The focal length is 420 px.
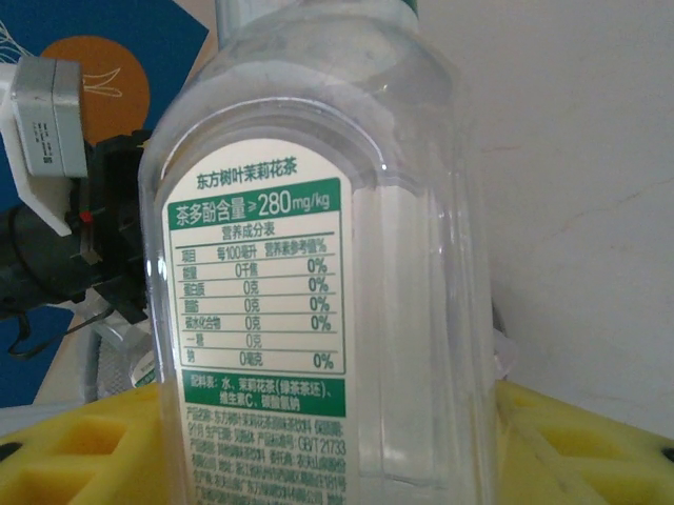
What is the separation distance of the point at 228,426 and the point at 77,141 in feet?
0.599

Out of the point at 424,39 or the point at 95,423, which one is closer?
the point at 95,423

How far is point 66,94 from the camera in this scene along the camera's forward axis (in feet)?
0.586

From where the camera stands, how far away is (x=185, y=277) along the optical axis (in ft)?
0.226

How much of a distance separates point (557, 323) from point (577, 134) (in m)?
0.193

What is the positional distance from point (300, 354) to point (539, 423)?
4.3 cm

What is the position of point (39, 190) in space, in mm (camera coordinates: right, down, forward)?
(-145, -30, 200)

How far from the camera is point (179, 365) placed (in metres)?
0.068

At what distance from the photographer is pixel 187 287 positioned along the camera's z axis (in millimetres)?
69

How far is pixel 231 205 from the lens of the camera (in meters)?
0.066

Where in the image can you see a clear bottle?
(316, 262)

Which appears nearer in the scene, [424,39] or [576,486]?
[576,486]

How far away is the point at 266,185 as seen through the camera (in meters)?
0.063

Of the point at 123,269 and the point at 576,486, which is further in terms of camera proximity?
the point at 123,269

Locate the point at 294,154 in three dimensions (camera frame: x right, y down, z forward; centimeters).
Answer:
(-0.6, -1.5, 6.2)

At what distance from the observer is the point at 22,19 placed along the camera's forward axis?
1.780ft

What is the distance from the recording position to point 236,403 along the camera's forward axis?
0.063 metres
